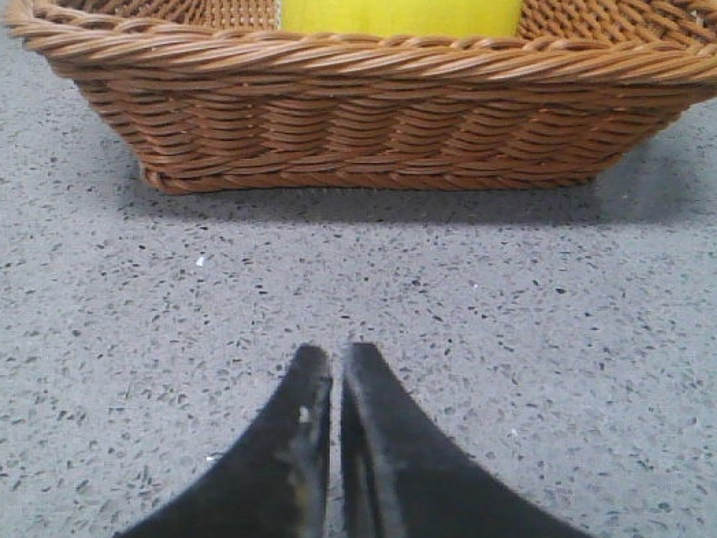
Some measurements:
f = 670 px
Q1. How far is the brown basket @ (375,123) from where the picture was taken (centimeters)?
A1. About 21.8 cm

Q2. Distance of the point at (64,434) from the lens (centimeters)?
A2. About 16.0 cm

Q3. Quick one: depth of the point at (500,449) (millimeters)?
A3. About 165 mm

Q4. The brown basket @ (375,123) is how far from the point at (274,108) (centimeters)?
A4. About 3.3 cm

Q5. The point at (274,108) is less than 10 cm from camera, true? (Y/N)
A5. N

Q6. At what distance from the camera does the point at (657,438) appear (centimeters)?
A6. About 17.2 cm

